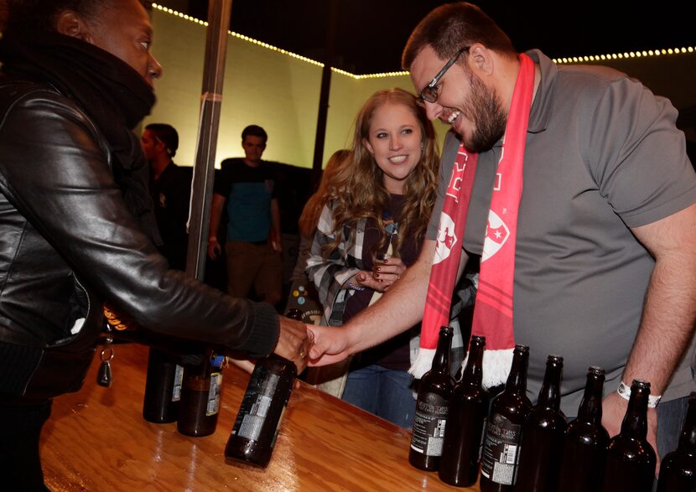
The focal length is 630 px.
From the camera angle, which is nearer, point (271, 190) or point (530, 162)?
point (530, 162)

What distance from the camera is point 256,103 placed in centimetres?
754

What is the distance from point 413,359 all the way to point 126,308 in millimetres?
1352

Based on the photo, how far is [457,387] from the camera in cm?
137

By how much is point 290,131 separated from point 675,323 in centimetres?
693

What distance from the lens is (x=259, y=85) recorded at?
752 cm

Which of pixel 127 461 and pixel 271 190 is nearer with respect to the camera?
pixel 127 461

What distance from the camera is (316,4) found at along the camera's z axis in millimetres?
7492

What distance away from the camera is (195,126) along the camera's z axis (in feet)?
23.3

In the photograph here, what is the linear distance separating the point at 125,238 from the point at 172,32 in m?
5.97

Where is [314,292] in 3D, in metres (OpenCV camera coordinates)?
(-0.18, 0.25, 3.41)

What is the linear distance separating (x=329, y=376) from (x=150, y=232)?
4.29ft

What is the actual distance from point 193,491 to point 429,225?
1162 mm

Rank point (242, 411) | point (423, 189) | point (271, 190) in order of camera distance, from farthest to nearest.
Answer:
point (271, 190), point (423, 189), point (242, 411)

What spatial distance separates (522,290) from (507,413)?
20.1 inches

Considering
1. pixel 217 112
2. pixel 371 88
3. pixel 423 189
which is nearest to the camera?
pixel 217 112

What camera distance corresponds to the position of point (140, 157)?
1.32 m

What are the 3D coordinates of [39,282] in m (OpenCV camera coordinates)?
(-0.55, 0.06, 1.12)

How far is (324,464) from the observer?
1412 millimetres

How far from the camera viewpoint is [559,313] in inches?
63.2

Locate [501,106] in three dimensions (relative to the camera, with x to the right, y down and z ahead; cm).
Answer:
(44, -40, 181)

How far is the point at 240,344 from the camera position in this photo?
130 centimetres

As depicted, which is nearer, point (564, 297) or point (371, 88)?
point (564, 297)
